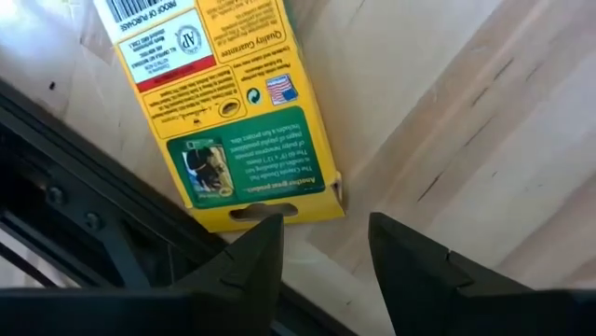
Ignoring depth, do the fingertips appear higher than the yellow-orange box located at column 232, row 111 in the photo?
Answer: No
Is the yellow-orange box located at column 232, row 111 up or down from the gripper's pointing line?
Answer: up
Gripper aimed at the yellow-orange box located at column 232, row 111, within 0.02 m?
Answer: No
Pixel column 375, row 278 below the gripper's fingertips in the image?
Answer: Yes
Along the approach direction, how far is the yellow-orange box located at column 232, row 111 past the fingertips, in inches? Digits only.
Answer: 0.6
